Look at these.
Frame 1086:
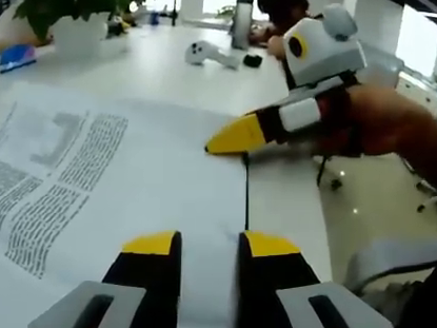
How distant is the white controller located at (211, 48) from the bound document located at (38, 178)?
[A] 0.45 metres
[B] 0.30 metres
[A] 0.45 metres
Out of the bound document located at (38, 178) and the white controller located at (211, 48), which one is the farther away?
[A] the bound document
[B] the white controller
[B] the white controller
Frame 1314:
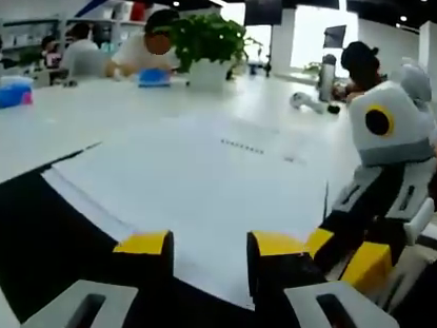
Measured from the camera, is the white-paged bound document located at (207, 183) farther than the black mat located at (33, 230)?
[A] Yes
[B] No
[A] Yes
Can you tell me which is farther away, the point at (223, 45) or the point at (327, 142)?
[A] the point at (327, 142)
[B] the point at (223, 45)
[B] the point at (223, 45)
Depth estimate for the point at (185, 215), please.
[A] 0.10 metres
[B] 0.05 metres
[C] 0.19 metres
[C] 0.19 metres
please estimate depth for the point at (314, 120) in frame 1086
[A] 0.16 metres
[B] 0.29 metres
[A] 0.16 metres
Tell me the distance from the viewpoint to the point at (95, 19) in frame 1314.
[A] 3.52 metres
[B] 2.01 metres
[A] 3.52 metres
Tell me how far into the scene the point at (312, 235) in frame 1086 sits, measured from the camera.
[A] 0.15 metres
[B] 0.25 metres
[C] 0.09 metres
[A] 0.15 metres
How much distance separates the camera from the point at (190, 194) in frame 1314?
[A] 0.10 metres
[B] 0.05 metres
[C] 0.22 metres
[C] 0.22 metres
